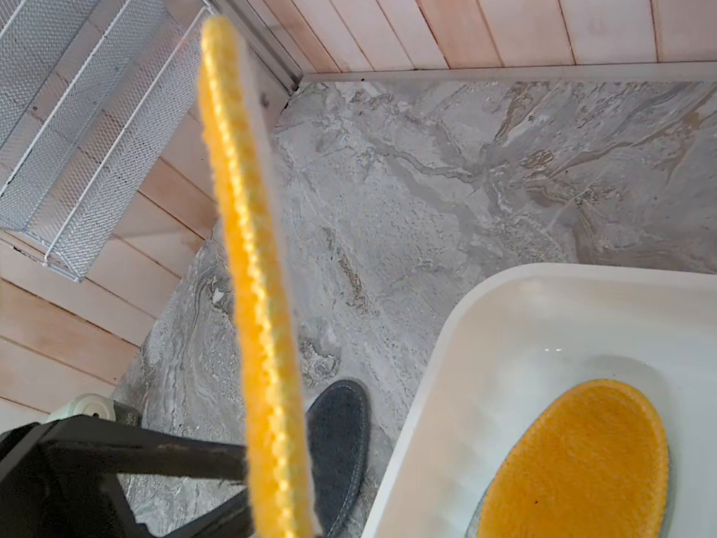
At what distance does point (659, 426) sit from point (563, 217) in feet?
0.531

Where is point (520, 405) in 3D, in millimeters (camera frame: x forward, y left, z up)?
(312, -98, -80)

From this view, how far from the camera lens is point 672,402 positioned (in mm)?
276

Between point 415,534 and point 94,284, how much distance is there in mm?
538

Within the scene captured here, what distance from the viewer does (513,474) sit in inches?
11.28

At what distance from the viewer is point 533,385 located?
31.3 cm

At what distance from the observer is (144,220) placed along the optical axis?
640 millimetres

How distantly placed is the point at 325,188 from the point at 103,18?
0.305 meters

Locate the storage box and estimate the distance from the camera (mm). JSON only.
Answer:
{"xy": [688, 299], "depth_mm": 252}

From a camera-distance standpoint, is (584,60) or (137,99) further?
(137,99)

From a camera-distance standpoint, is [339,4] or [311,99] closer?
[339,4]

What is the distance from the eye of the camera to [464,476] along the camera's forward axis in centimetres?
30.4

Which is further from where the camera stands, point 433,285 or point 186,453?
point 433,285

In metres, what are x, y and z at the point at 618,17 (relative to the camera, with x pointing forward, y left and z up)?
(0.414, -0.199, 0.182)

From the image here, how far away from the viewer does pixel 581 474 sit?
267mm

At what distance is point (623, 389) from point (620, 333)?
3.4cm

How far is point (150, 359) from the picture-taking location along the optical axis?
629 mm

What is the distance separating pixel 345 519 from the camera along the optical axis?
35.6 centimetres
